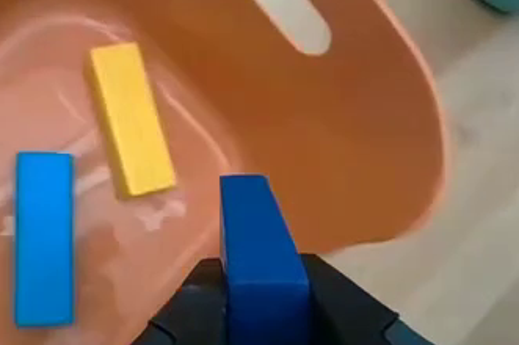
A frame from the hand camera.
- 6.4 centimetres of clearance, enough for the yellow bar?
1: No
2: Yes
- 2
- Which one is farther, camera-wise: the blue block or the yellow bar?
1: the blue block
2: the yellow bar
- 2
- longest dimension the yellow bar
1: 15.5 centimetres
2: 7.2 centimetres
- 2
